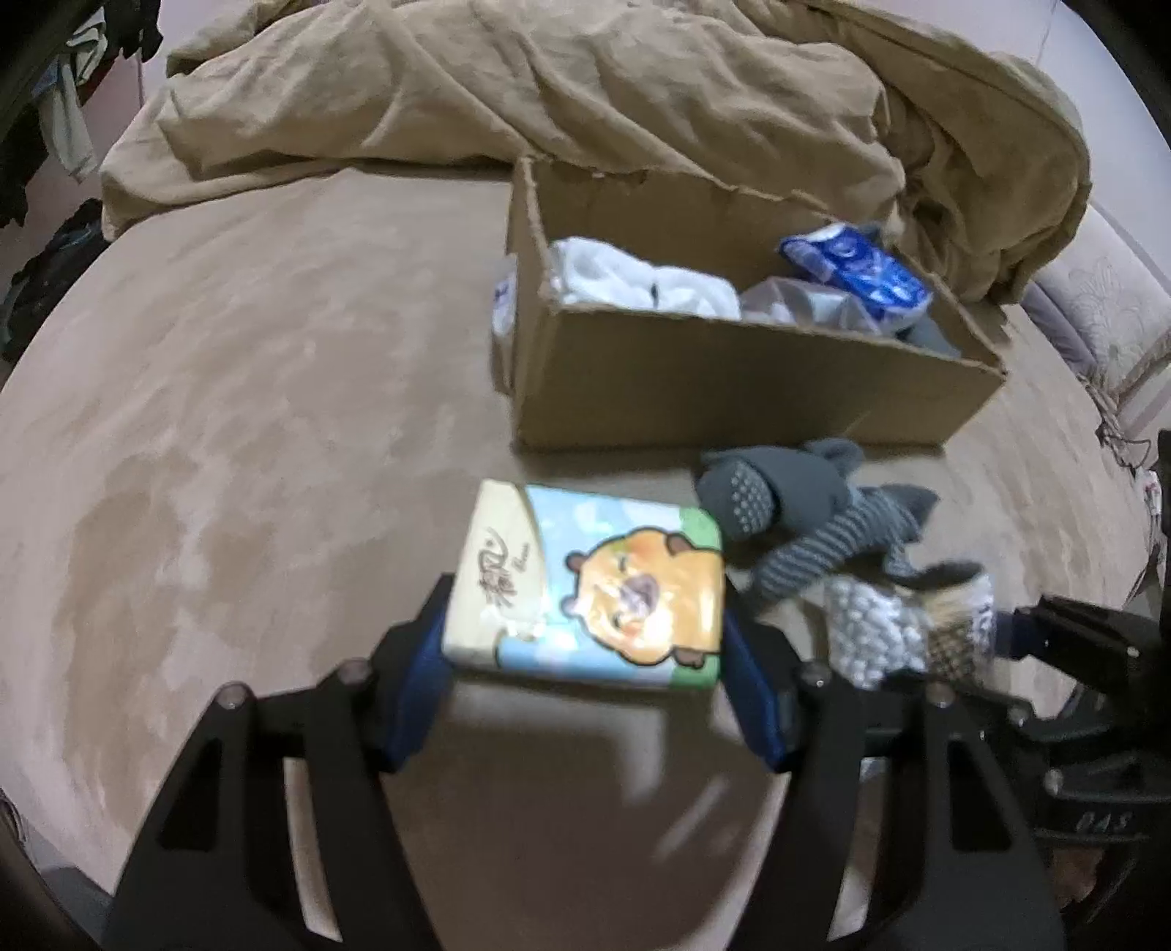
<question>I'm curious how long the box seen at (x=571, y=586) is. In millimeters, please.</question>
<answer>Probably 61 mm.</answer>
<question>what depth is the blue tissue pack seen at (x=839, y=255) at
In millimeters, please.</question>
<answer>The blue tissue pack seen at (x=839, y=255) sits about 184 mm away.</answer>
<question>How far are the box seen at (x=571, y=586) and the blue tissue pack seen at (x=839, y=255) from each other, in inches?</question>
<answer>That's roughly 8.3 in.</answer>
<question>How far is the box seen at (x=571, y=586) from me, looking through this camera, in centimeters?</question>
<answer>9.6 cm, roughly.</answer>
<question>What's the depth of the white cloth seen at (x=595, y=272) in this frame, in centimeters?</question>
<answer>It's roughly 16.3 cm from the lens.</answer>
